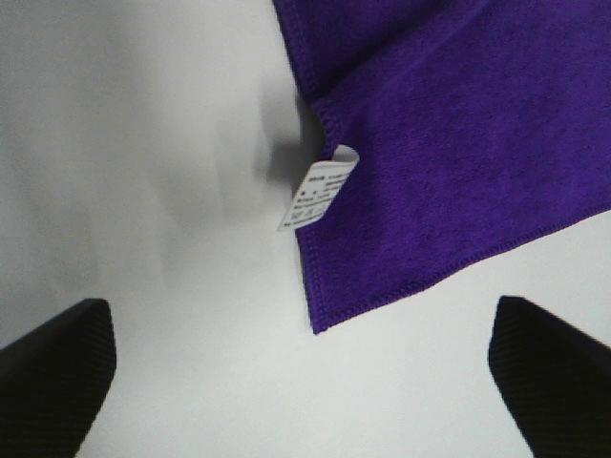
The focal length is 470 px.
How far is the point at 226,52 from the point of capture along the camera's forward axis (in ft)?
0.472

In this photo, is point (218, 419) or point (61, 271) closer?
point (61, 271)

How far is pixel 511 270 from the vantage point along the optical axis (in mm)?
230

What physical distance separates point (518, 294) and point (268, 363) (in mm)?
137

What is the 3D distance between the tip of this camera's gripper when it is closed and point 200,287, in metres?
0.048

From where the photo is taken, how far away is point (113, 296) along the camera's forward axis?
5.58 inches

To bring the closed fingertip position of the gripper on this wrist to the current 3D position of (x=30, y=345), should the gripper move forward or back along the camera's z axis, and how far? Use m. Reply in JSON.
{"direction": "back", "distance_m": 0.029}

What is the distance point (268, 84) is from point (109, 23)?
0.160ft

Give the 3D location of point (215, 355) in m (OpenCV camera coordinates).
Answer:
(-0.030, 0.051, 0.162)

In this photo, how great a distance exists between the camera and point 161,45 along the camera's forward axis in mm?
135

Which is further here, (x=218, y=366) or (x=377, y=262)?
(x=377, y=262)

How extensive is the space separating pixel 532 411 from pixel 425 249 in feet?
0.321

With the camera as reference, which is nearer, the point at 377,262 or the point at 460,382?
the point at 377,262

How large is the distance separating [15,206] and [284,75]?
0.087 m

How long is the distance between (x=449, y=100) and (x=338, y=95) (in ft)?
0.192

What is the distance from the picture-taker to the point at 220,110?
0.146 m

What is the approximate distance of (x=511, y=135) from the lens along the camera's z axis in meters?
0.209

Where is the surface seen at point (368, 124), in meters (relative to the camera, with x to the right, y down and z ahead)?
(0.023, -0.030, 0.171)

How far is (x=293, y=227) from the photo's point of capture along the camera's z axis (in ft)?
0.489

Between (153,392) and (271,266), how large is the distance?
0.055 m

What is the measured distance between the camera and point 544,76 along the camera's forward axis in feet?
0.693

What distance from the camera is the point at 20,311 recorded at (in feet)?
0.429

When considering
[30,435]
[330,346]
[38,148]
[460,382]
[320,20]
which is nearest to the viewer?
[30,435]

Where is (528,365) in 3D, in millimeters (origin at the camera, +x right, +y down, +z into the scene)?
(50, 35, 105)

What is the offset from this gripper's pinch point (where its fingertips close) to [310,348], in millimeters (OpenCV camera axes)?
(3, 22, 61)

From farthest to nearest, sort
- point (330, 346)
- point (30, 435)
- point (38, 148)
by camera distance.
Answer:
point (330, 346)
point (38, 148)
point (30, 435)

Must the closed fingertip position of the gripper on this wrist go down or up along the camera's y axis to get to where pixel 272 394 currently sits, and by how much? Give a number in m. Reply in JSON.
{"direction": "down", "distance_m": 0.038}
